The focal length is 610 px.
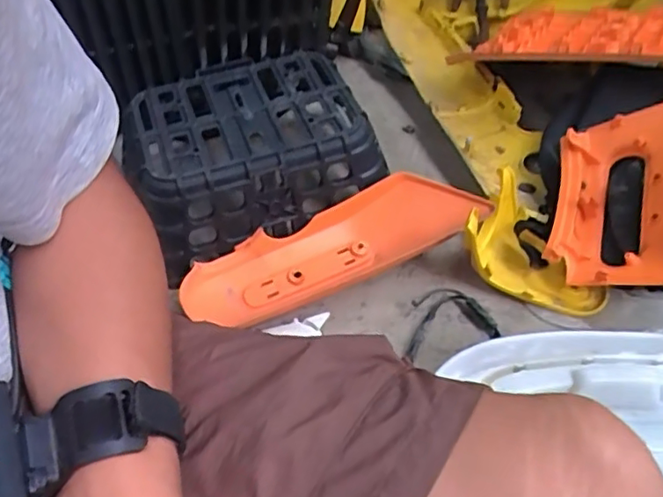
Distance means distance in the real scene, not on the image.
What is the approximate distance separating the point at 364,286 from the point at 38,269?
0.386 metres

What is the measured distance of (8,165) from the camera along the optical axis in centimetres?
27.9

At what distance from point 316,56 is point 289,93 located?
6.8 cm

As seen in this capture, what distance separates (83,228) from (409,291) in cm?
38.9

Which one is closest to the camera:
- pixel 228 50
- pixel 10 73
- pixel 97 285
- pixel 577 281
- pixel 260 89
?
pixel 10 73

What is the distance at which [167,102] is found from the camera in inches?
27.86

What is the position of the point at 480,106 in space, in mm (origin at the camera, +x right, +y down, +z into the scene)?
(201, -191, 828)

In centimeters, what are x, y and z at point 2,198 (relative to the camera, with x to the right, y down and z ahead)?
(-15.4, -2.3, 28.7)

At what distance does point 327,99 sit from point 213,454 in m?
0.488

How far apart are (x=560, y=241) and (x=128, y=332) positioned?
47.6cm

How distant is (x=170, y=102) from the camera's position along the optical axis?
707 mm

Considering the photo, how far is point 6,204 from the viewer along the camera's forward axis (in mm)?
292

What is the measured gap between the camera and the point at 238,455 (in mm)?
289

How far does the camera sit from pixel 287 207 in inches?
26.67

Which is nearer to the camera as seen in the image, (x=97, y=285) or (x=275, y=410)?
(x=275, y=410)

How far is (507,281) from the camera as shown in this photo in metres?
0.666

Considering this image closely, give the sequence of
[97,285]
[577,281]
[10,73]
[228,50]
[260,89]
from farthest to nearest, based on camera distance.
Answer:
[228,50] → [260,89] → [577,281] → [97,285] → [10,73]

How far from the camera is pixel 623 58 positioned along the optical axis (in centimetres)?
73.3

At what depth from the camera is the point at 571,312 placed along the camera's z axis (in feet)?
2.063

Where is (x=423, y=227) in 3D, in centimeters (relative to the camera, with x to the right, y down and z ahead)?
(9.9, -2.2, 66.3)

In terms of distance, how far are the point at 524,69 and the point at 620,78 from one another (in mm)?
119

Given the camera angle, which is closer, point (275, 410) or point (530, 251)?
point (275, 410)

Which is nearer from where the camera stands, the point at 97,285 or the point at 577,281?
the point at 97,285
